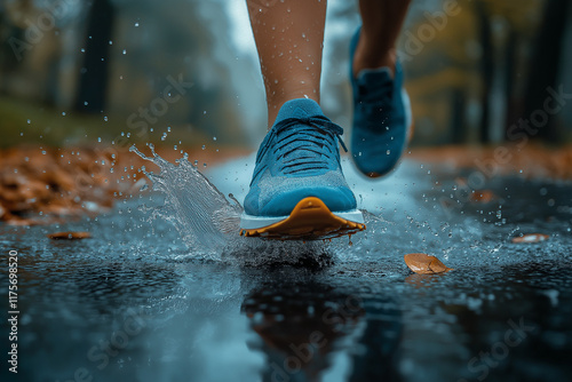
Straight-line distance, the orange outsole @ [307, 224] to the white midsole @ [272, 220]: 3.4 cm.
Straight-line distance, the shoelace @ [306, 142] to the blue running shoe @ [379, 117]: 33.8 cm.
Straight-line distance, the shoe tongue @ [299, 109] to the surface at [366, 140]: 32.0 cm.
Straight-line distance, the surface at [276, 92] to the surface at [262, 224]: 18.0 cm.
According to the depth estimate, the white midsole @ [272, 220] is 73.3 cm from the camera.
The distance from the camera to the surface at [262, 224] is 73.4 cm.
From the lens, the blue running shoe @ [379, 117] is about 112.3 cm away.
